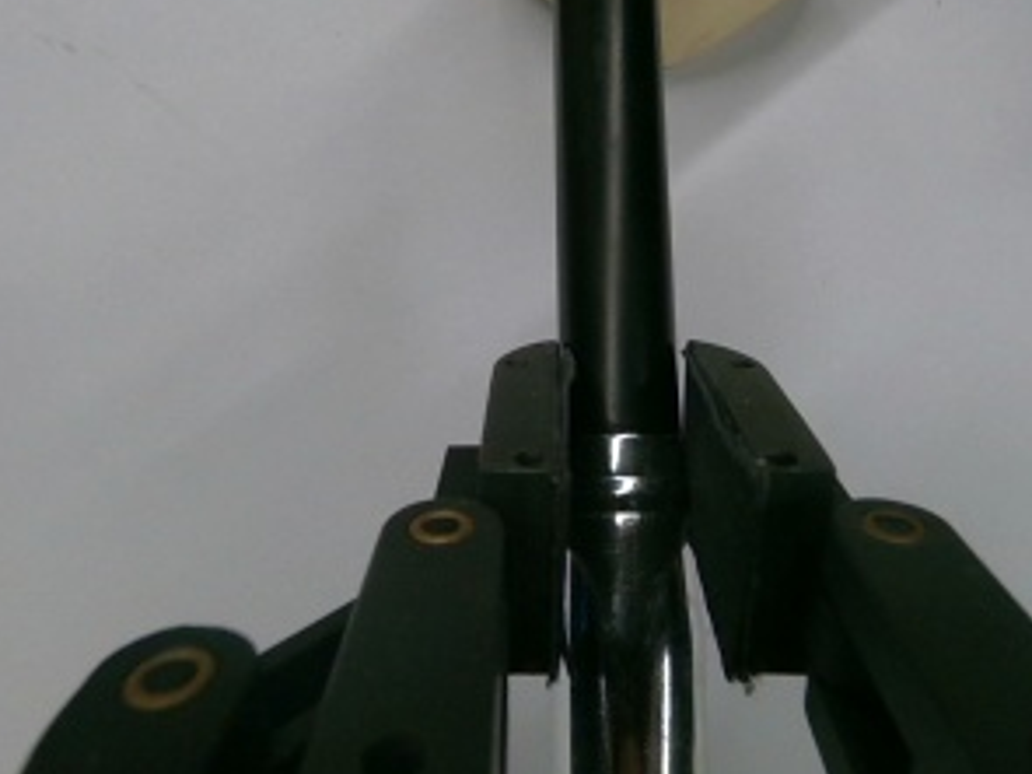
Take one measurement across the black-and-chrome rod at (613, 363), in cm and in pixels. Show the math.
Physical size ≈ 1.1 cm
Endpoints: (575, 365), (673, 362)
Apparent size = √((673 − 575)² + (365 − 362)²) = 98 px
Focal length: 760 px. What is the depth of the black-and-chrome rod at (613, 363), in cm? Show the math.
Depth = focal length × physical size ÷ apparent size = 760 × 1.1 ÷ 98 = 8.5 cm
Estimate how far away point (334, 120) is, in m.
0.209
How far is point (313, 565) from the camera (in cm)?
16.8
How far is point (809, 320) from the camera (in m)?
0.187
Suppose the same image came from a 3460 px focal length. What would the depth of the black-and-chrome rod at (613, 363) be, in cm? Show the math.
Depth = focal length × physical size ÷ apparent size = 3460 × 1.1 ÷ 98 = 38.8 cm
